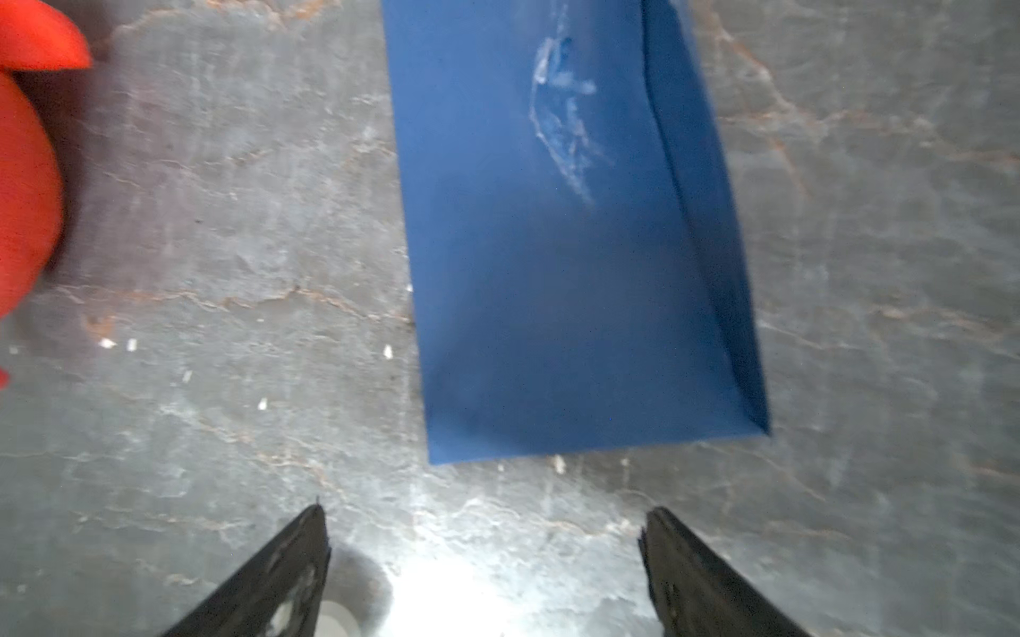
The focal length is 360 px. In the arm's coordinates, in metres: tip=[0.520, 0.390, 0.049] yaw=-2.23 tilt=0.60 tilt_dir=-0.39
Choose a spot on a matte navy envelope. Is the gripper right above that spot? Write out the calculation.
Matte navy envelope: pixel (551, 275)
Spot straight below the gripper: (500, 482)
Error right in the picture ≈ 0.020 m
Error up in the picture ≈ 0.067 m
Picture right, in the arm's axes = (cos(yaw), sin(yaw)) = (cos(-2.23), sin(-2.23)) = (-0.612, -0.790)
Picture up, in the arm's axes = (-sin(yaw), cos(yaw)) = (0.790, -0.612)
Move = error right × picture right + error up × picture up = 0.020 × (-0.612, -0.790) + 0.067 × (0.790, -0.612) = (0.041, -0.057) m
Target = tip + move = (0.520, 0.390) + (0.041, -0.057) = (0.561, 0.333) m
Length of the move = √(0.041² + (-0.057)²) = 0.070 m
Lined up (within 0.02 m)? 0.070 ≥ 0.02, so no
